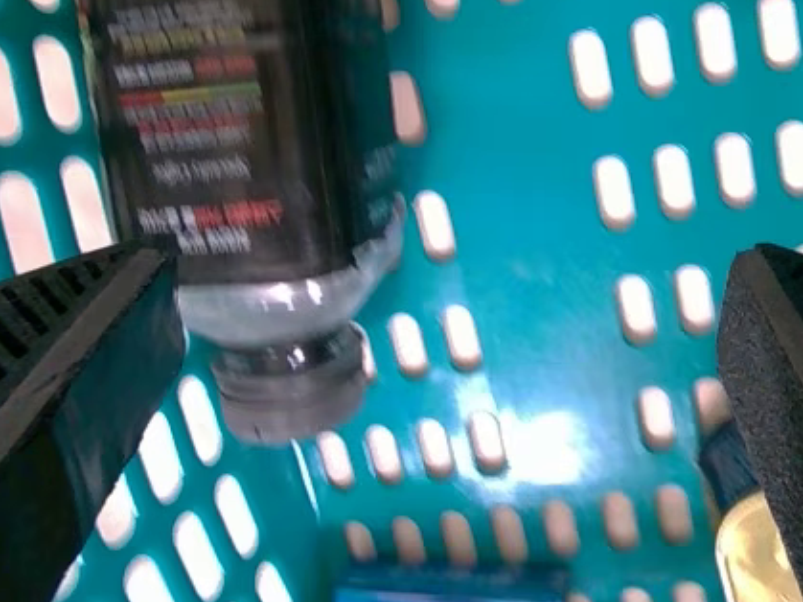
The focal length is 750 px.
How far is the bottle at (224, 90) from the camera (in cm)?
17.3
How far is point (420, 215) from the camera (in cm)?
23.2
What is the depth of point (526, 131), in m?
0.224
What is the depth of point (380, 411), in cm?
24.9
